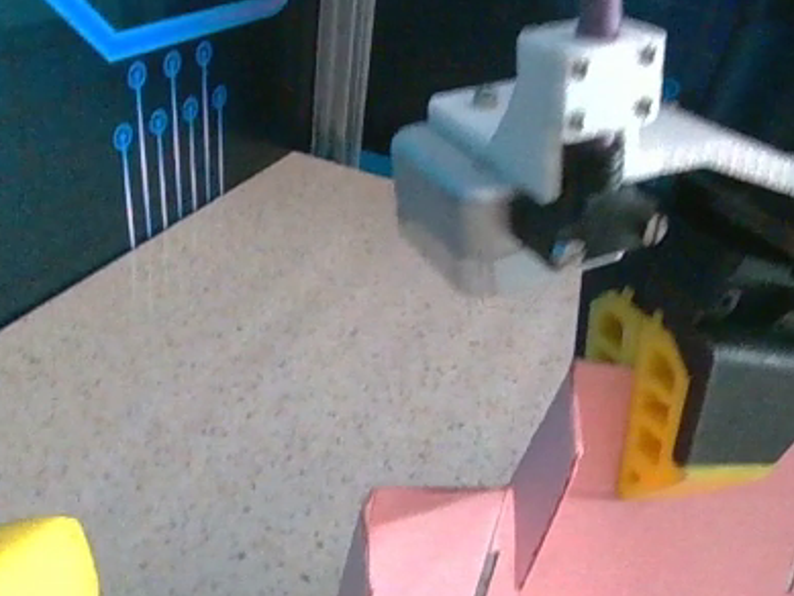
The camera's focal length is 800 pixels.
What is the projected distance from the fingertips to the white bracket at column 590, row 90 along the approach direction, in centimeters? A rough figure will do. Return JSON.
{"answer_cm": 6}
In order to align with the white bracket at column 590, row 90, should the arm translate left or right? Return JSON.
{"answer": "right"}
